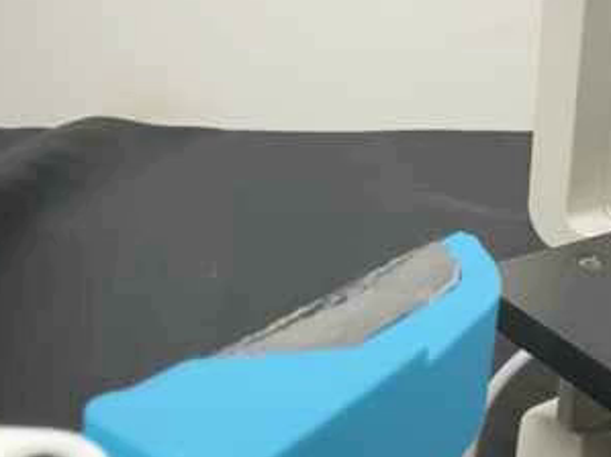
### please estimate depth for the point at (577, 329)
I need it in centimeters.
Close to 28.2 cm.

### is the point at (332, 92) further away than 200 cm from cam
nope

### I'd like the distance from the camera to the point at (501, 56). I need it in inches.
Looks like 42.6 in.

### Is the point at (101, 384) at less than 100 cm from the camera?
yep

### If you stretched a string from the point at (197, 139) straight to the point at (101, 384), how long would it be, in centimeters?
Approximately 56.4 cm.

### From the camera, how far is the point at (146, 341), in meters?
The camera is 0.725 m from the point at (146, 341).

